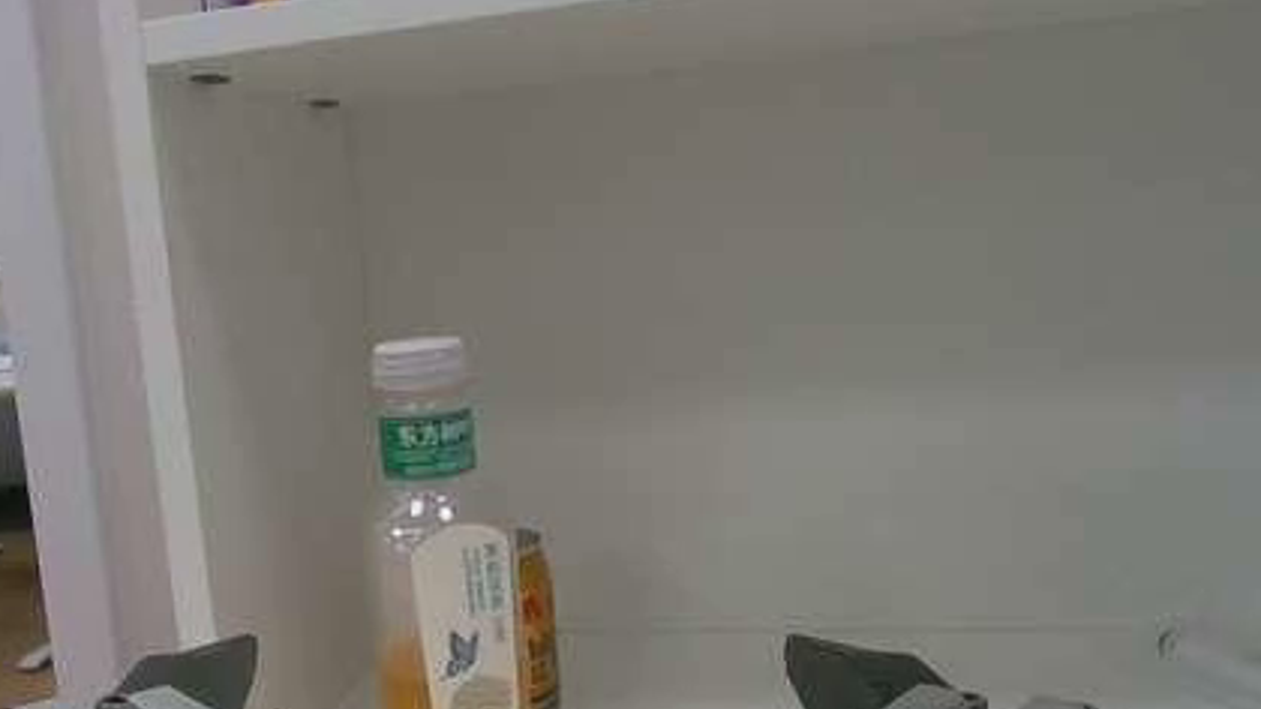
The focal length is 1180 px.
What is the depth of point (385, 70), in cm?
56.1
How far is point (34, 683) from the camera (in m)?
2.844
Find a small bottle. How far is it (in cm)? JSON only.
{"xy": [442, 554], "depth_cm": 48.9}
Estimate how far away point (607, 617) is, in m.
0.717
